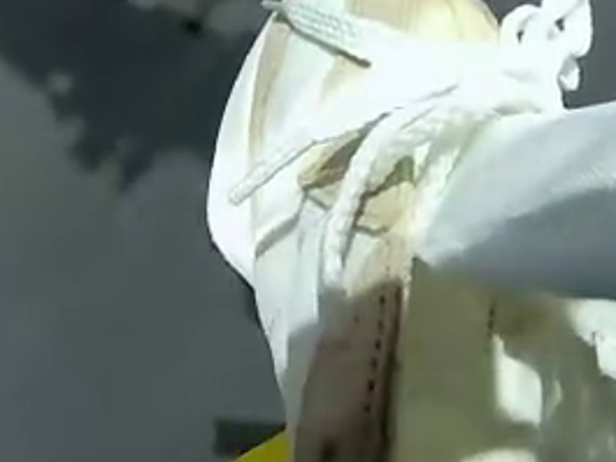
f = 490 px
Query: How far are point (593, 1) and point (10, 374) from each other (inches)?
Result: 16.4
Query: How far away does point (161, 154) sit from the point where this was shot (inches)?
Result: 9.9
Query: Where along the depth axis is point (205, 428), counting from the camera (inches)?
Result: 8.1
Query: Estimate how far from the lens point (10, 374) is. Give it in inches.
Result: 8.8
Query: Say the depth of point (593, 1). Give it in inches.
Result: 10.2
Query: Checking: how far is point (87, 217) from point (63, 117) (inches)?
Result: 2.9
Query: Estimate how far from the lens point (217, 100) is. Give it in inches.
Result: 10.1
